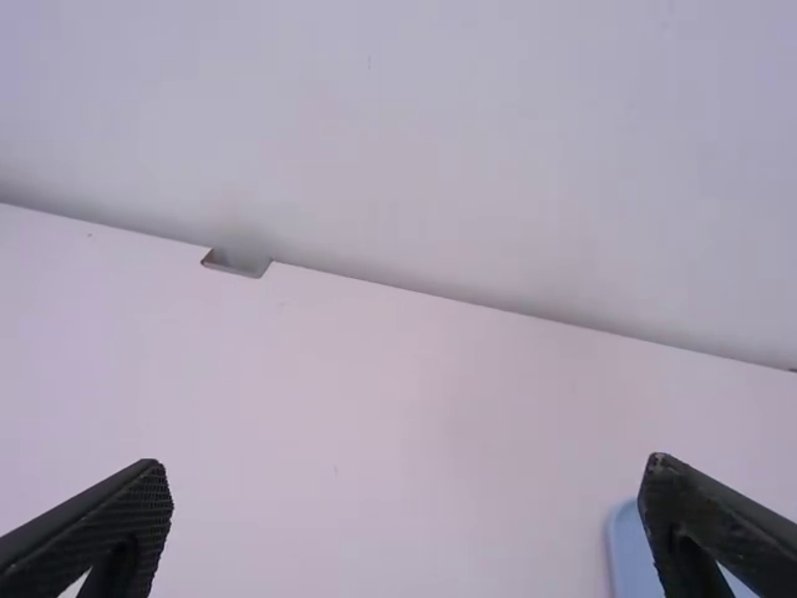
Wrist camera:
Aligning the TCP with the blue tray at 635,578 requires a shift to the right.
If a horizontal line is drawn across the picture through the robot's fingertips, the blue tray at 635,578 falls below it.
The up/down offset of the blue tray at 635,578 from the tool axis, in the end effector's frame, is 21.1 centimeters down.
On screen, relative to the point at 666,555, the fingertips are higher.
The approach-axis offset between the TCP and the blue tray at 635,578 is 12.6 centimeters.
